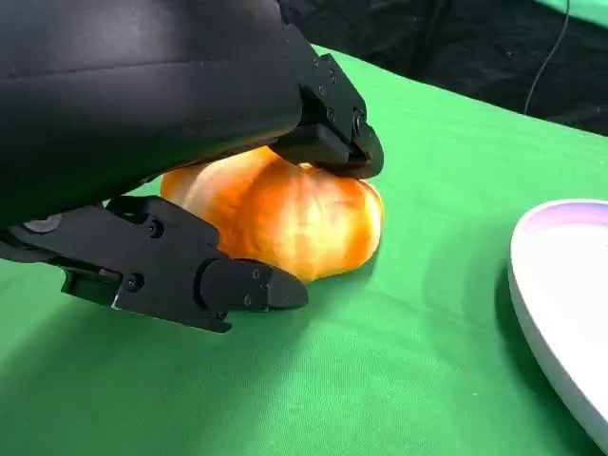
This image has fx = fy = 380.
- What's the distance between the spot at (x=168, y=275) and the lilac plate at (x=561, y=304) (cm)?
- 18.5 centimeters.
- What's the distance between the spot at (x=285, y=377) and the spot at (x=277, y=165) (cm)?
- 7.9 centimeters.
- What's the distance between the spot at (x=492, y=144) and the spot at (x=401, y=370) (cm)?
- 26.5 centimeters.
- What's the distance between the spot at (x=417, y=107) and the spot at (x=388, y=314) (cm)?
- 27.6 centimeters.
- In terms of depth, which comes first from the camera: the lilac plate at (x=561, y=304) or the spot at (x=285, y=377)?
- The spot at (x=285, y=377).
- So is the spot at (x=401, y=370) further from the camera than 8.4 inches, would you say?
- No.
